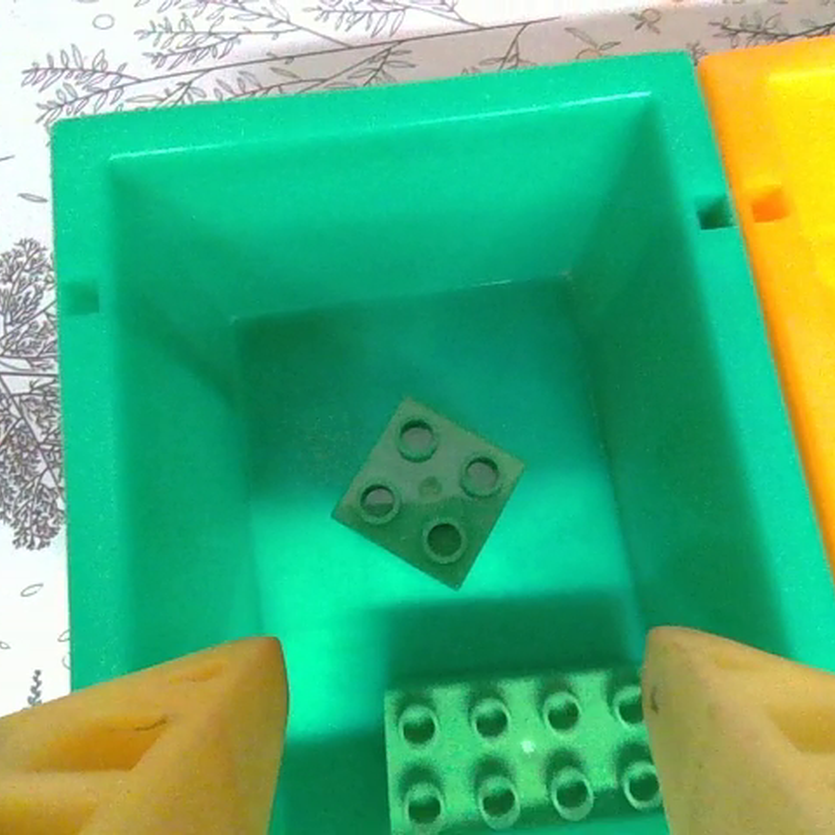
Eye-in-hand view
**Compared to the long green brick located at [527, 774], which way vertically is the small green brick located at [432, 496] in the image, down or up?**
up

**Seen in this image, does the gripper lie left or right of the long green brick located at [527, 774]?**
left

